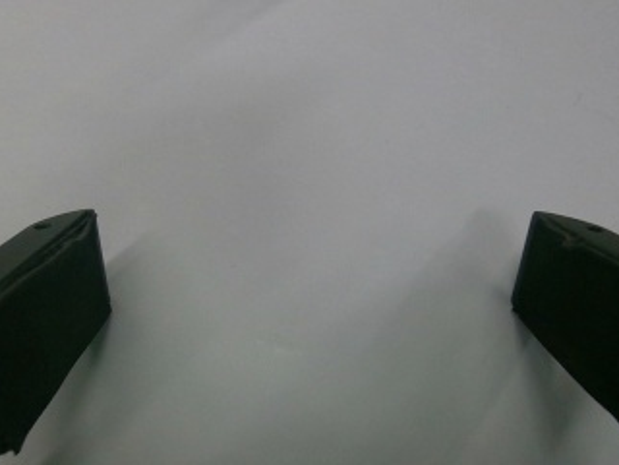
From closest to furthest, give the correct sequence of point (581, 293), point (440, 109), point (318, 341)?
point (581, 293), point (318, 341), point (440, 109)

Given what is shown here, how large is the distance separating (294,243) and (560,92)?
0.093 meters

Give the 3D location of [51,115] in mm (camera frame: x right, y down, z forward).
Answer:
(-74, -33, 115)

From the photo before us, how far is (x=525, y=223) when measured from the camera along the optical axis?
0.111 meters

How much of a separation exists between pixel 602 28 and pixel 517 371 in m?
0.116

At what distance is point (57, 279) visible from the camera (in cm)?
6.9

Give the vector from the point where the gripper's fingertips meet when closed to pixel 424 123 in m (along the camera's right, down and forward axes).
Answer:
(0.029, -0.033, 0.009)

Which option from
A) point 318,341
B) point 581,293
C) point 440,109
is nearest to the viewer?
point 581,293

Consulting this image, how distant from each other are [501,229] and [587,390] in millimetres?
45

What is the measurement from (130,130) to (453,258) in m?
0.093

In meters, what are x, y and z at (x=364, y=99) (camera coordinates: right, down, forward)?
(0.016, -0.039, 0.123)

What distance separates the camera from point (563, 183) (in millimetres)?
117

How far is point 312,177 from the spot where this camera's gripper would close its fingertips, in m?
0.017

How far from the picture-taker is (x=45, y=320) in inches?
2.62

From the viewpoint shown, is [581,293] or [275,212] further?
[275,212]

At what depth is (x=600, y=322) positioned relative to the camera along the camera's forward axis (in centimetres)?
7.2

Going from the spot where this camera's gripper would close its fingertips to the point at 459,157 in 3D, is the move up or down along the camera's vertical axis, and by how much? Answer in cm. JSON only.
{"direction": "up", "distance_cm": 2.3}

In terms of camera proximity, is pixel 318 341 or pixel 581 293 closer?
pixel 581 293

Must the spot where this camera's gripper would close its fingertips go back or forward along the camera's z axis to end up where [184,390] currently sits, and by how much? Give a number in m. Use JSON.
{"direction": "back", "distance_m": 0.021}

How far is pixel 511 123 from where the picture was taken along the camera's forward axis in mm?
123

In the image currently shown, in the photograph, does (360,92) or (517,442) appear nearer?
(517,442)

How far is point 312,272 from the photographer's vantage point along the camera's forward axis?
10.3 centimetres

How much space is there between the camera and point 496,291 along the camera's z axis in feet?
0.341

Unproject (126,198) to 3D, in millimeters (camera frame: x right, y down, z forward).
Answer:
(-48, -9, 107)

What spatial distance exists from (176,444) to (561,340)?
0.259 ft

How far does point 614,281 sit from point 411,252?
44mm

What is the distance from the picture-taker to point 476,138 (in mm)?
121
